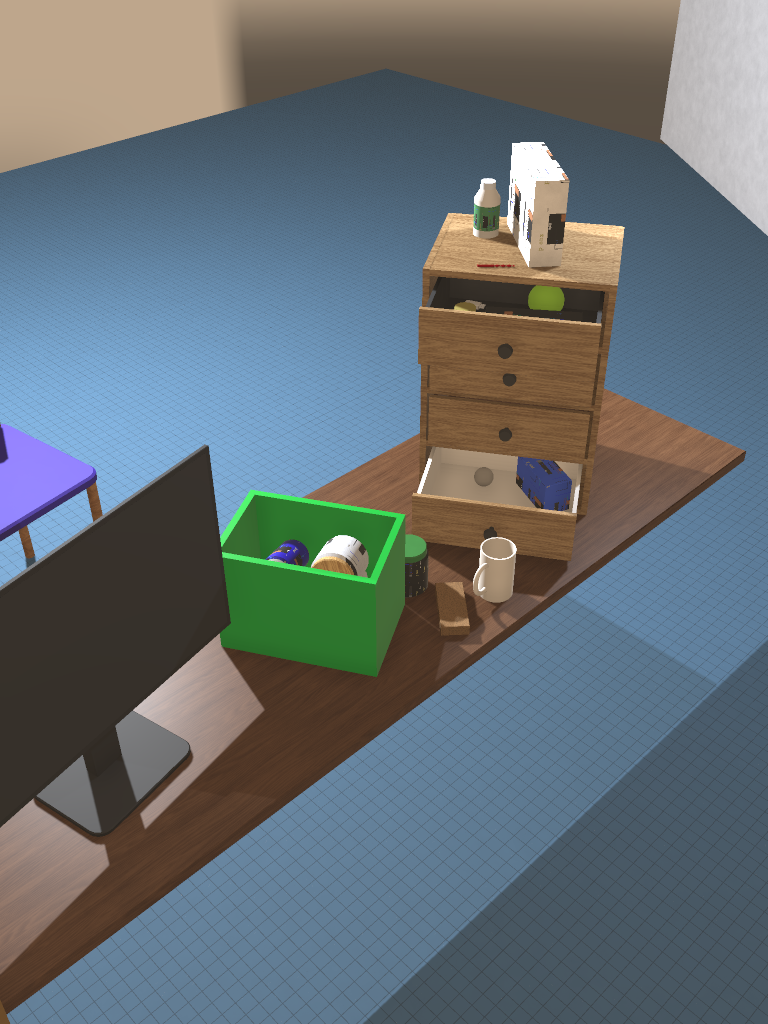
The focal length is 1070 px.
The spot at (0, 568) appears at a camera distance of 3.17 m.
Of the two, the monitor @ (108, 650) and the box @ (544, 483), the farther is the box.
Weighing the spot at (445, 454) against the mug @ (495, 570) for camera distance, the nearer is the mug @ (495, 570).
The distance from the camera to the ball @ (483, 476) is 2.33 m.
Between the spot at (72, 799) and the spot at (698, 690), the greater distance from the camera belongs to the spot at (698, 690).
